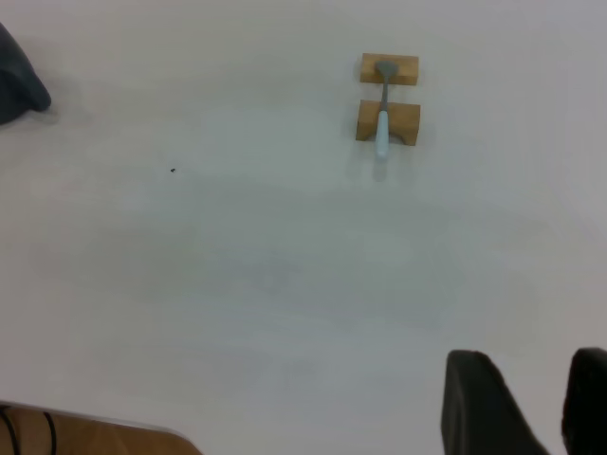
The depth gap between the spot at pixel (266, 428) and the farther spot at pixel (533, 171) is 0.117 meters.
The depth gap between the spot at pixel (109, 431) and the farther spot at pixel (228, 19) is 0.228 meters.
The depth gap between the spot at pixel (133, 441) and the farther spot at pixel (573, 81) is 0.174 meters.
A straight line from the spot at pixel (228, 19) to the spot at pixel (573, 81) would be 0.388 meters long.
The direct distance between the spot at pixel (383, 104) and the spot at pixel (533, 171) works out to 0.158 meters.
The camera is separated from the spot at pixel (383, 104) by 0.573 meters.
